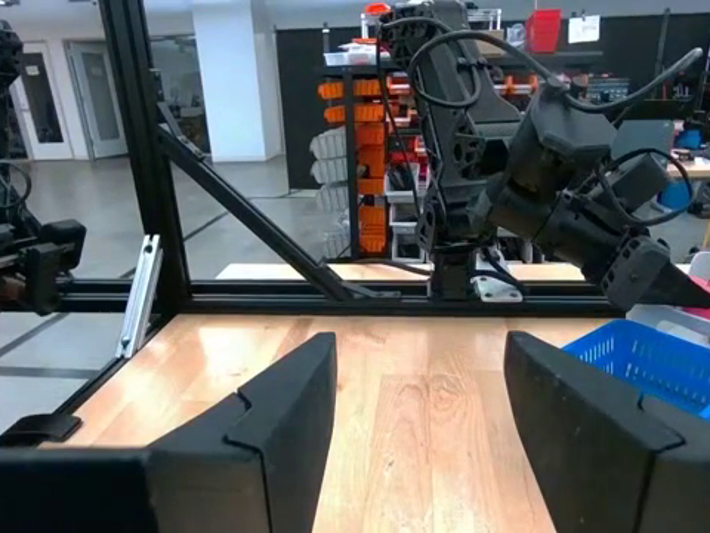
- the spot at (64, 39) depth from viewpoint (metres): 4.4
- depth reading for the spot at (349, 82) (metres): 2.5
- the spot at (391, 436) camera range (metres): 0.4
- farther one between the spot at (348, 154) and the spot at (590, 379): spot at (348, 154)
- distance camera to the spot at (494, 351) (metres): 0.5
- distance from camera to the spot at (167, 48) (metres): 4.7
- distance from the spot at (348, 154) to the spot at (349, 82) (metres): 0.4
